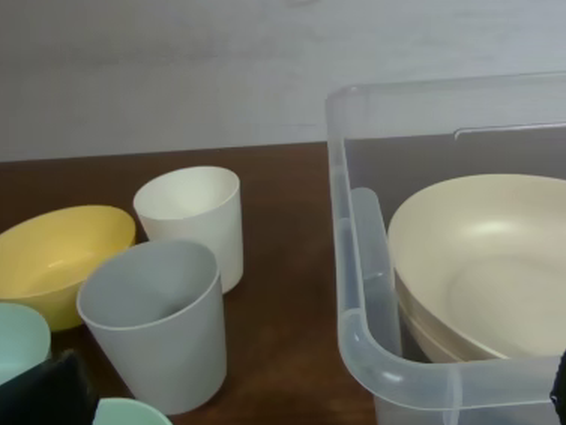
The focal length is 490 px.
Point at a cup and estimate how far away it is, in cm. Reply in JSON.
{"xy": [149, 299], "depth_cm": 29.9}
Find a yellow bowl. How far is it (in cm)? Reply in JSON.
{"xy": [29, 269], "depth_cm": 39.7}
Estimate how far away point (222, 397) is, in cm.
29.8
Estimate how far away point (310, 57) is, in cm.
58.0
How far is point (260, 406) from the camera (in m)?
0.290
